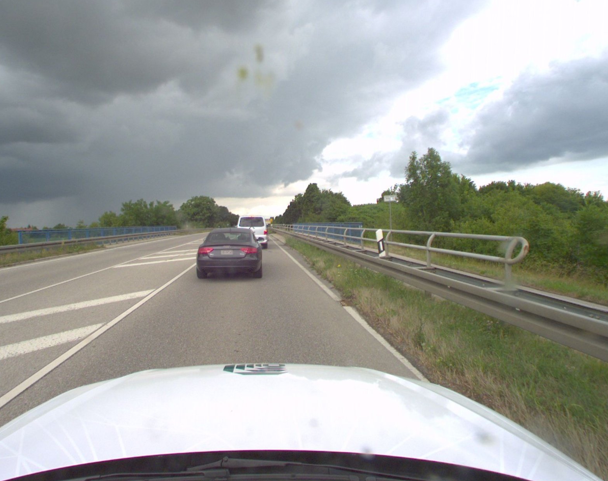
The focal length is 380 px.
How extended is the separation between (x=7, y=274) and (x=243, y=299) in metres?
8.94

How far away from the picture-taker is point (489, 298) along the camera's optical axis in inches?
178

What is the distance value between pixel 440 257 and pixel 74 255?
55.9ft

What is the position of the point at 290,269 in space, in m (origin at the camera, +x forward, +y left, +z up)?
(12.34, 0.55, -0.92)

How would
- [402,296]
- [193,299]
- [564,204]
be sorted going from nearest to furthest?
1. [402,296]
2. [193,299]
3. [564,204]

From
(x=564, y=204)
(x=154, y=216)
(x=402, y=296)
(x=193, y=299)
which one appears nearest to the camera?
(x=402, y=296)

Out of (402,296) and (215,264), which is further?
(215,264)

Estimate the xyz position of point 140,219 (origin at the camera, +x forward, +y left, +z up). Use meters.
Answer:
(48.01, 22.32, 2.79)

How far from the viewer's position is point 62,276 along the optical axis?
1044 centimetres

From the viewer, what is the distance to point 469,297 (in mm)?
4938

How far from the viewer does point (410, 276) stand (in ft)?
21.8

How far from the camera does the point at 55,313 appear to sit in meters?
6.05

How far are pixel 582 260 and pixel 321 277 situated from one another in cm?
610

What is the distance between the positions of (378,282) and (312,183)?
5392 cm

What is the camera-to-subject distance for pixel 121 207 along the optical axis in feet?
154

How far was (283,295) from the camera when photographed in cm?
806

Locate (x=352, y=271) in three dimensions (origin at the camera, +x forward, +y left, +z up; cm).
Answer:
(936, -106, -71)

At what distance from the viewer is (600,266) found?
10.1m

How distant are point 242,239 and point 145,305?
11.8 ft

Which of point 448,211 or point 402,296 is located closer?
point 402,296

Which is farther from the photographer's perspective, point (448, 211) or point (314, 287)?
point (448, 211)

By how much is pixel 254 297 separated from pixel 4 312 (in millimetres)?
4582

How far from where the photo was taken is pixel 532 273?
36.1 ft
